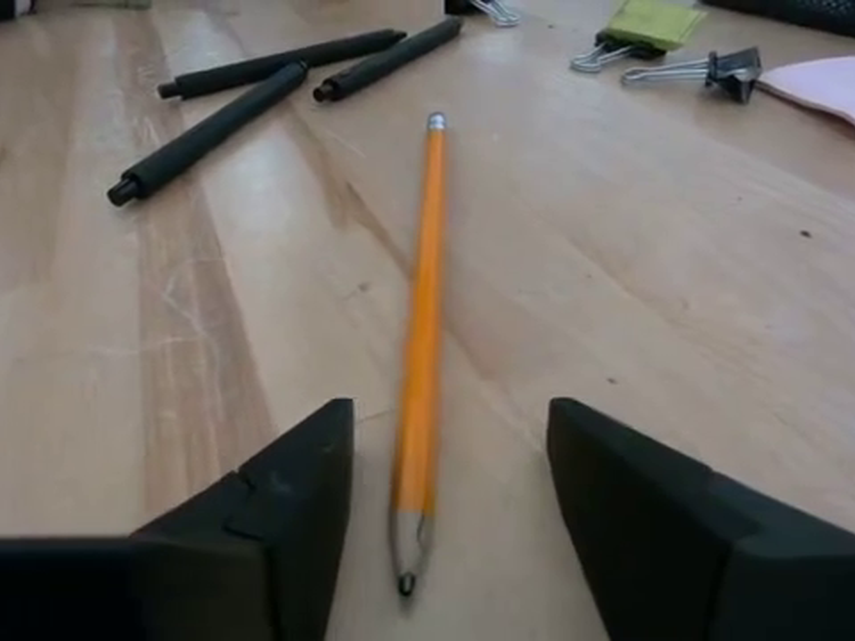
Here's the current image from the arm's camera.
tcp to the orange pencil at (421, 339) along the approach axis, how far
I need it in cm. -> 2.2 cm
